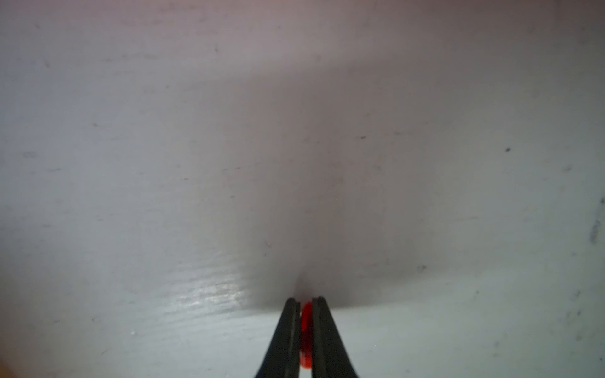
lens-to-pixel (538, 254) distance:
9.7 centimetres
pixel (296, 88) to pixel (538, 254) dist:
12.8 centimetres
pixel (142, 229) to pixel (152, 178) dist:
2.1 centimetres
